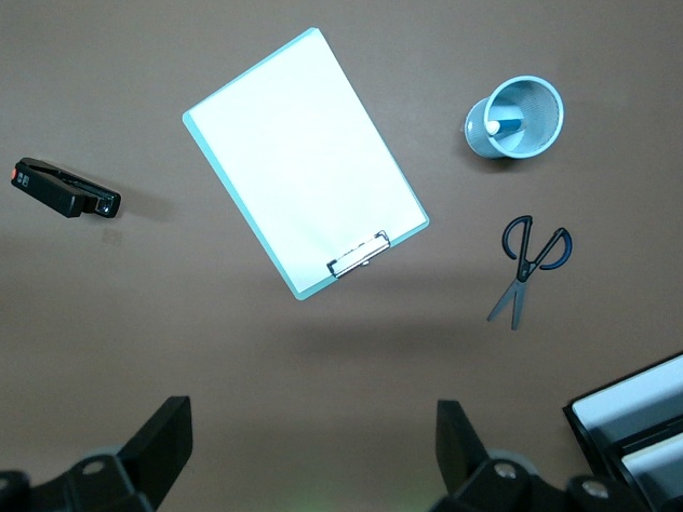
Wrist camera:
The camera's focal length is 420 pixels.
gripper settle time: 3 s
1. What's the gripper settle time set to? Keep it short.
3 seconds
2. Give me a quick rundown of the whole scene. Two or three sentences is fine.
A light blue clipboard with blank white paper lies on a brown-grey surface, with a black stapler to its left and a blue pen cup and open scissors to its right. Part of a black tray or organizer with pale contents shows at the lower right. Two black gripper fingers come in from the bottom edge.
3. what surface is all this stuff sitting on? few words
A plain brown-grey flat surface
4. what is distance between the point at (668, 252) and the clipboard at pixel (303, 158)
(in mm)
~528 millimeters
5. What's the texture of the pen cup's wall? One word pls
Mesh
